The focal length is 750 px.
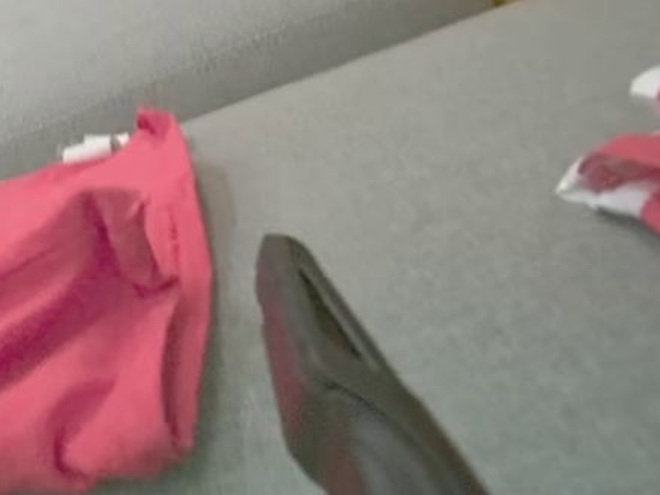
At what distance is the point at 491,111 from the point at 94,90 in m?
0.317

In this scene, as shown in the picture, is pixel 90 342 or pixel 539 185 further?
pixel 539 185

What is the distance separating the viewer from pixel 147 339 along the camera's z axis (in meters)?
0.198

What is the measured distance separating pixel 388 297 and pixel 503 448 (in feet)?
0.187

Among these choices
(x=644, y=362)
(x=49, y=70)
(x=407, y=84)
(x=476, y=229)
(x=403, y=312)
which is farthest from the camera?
(x=49, y=70)

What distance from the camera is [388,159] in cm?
29.4

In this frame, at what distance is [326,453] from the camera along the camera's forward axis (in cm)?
8.6

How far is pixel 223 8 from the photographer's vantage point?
1.839ft

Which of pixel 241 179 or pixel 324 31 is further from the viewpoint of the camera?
pixel 324 31

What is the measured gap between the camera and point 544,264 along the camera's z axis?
232 millimetres

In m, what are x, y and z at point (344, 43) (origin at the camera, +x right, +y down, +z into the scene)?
(0.010, -0.147, 0.556)

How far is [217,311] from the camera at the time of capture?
235mm

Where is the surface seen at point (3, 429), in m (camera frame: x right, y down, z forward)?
(-0.080, 0.047, 0.176)

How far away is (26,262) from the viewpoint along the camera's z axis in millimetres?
207

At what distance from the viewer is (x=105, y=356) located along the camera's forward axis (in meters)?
0.200

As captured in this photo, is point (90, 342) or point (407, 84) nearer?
point (90, 342)

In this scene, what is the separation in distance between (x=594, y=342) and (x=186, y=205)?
122 mm

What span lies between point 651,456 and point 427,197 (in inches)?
4.28

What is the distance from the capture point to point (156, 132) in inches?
12.27

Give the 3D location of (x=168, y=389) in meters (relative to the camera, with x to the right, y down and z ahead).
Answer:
(-0.041, 0.037, 0.192)

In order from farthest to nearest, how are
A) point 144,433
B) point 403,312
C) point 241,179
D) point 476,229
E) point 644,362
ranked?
1. point 241,179
2. point 476,229
3. point 403,312
4. point 644,362
5. point 144,433

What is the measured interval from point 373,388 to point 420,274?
0.152 metres

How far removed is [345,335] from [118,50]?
0.505 meters
